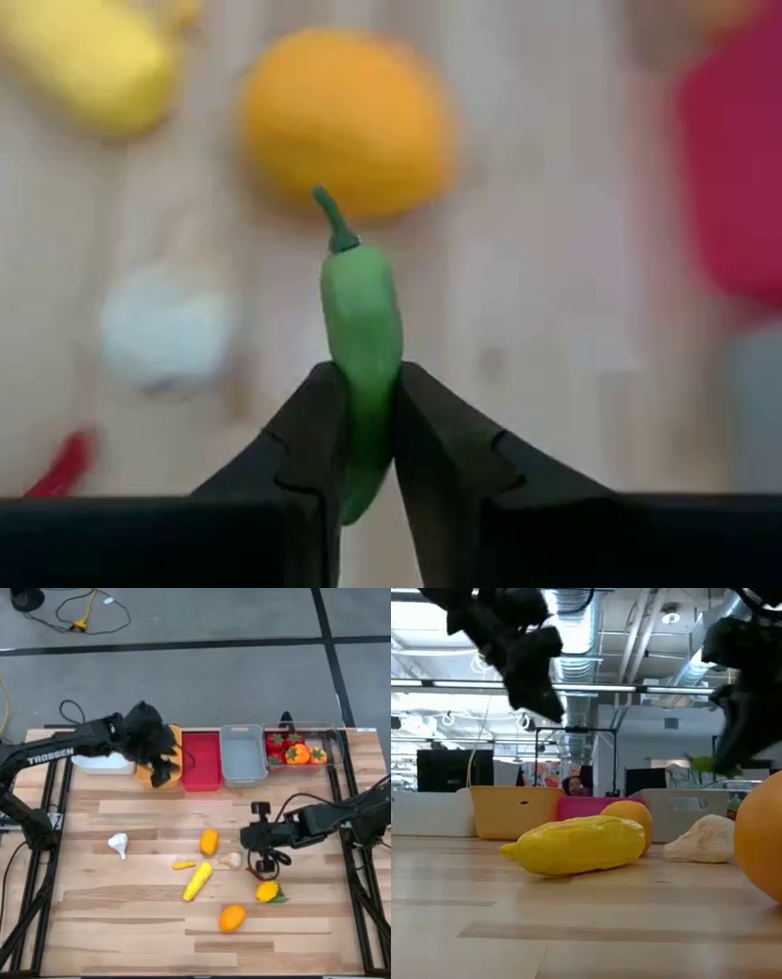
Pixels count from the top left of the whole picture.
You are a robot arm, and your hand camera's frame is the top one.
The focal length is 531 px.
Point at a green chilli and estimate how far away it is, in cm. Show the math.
Position in the image: (360, 327)
Edge pixels: (331, 355), (403, 349)
Apparent size = √((403 - 331)² + (355 - 349)²) = 72 px
Real size ≈ 1.4 cm
Distance from the camera = focal length · real size / apparent size = 531 · 1.4 / 72 = 10.3 cm
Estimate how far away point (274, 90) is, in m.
0.160
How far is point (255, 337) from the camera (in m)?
0.187
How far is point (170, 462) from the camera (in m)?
0.171
